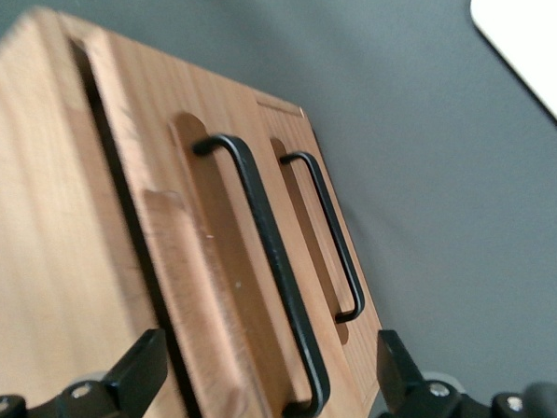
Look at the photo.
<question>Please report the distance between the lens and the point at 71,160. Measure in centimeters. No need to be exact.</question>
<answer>17 cm or so.</answer>
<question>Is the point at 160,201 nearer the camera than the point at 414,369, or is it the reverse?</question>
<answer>The point at 414,369 is in front.</answer>
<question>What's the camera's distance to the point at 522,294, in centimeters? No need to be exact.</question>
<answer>It's about 37 cm away.</answer>
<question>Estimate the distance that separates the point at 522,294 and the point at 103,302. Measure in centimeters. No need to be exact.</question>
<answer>Approximately 40 cm.</answer>
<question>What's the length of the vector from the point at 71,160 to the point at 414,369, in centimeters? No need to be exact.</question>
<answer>roughly 17 cm</answer>
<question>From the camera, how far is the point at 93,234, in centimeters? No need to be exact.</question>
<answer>It's about 17 cm away.</answer>
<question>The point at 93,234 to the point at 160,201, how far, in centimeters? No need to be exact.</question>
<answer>~3 cm</answer>
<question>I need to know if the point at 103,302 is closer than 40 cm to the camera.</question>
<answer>Yes.</answer>
